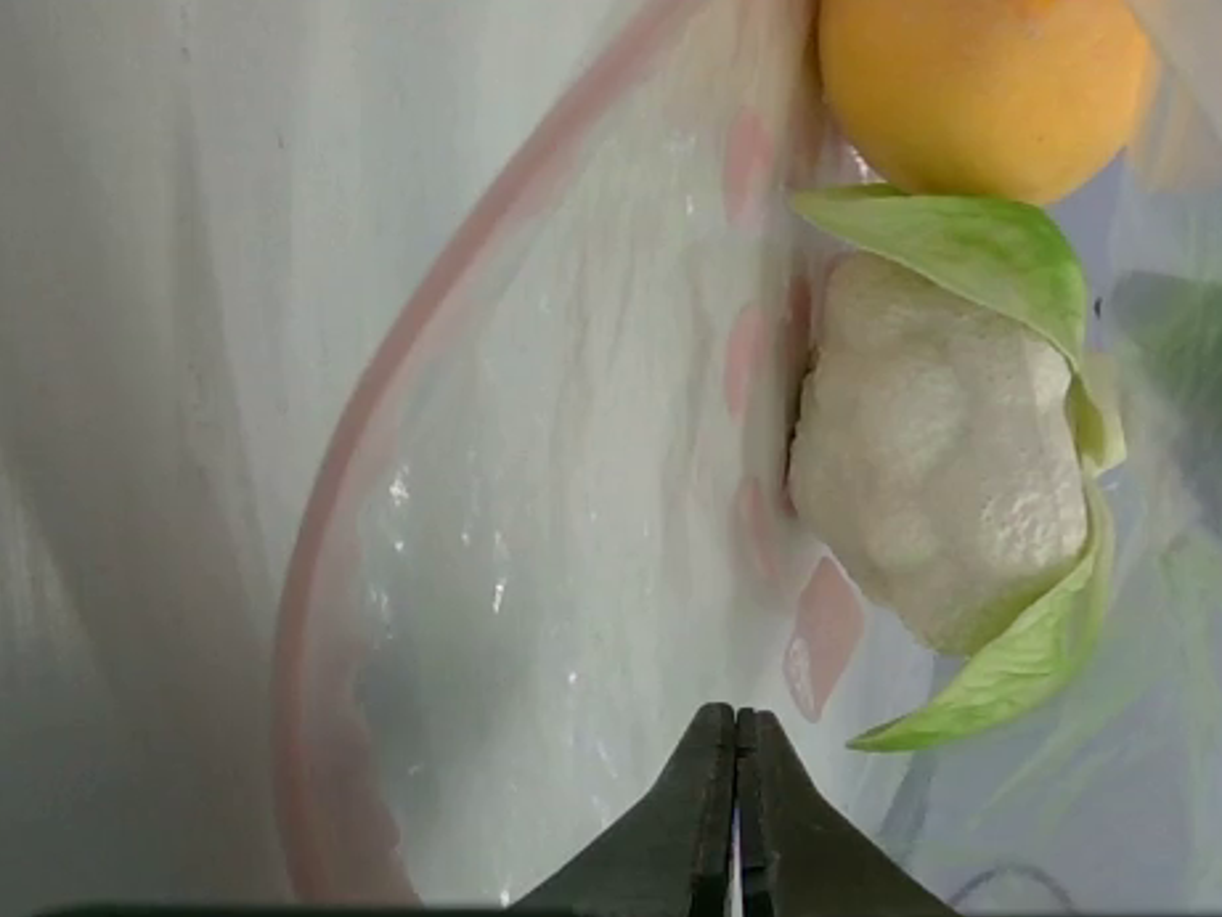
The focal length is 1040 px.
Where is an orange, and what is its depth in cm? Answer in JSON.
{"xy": [979, 78], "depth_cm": 22.8}
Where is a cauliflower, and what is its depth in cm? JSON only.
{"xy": [939, 475], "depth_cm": 25.0}
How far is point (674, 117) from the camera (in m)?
0.177
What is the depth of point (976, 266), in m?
0.233
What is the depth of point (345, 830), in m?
0.118
